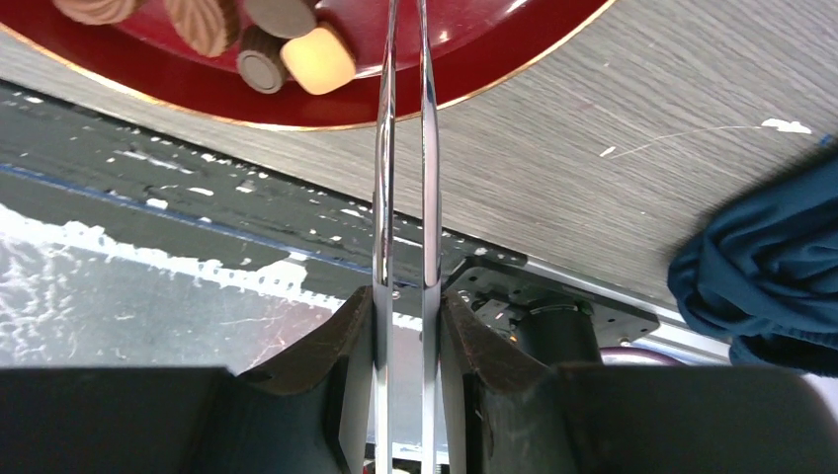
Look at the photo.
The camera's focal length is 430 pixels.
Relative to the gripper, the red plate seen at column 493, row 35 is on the right.
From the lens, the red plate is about 0.180 m away.
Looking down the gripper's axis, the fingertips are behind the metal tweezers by 0.027 m.
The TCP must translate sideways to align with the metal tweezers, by 0.005 m left.
